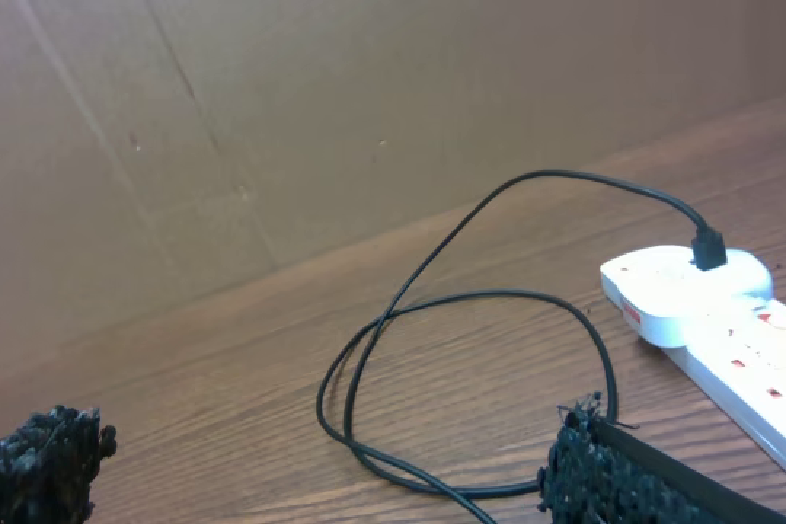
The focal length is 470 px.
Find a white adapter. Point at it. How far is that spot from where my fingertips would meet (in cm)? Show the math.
Where the fingertips would meet: pixel (329, 433), depth: about 9.5 cm
White adapter: pixel (708, 313), depth: about 25.5 cm
Ahead = object depth - fingertip depth = 25.5 - 9.5 = 16.0 cm
Right of the fingertips: about 20.6 cm
Down from the fingertips: about -0.5 cm
Total distance = sqrt(ahead^2 + right^2 + down^2) = sqrt(16.0^2 + 20.6^2 + (-0.5)^2) = 26.1 cm
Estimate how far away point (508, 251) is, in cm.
47.4
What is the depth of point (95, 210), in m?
0.641
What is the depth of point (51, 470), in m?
0.078
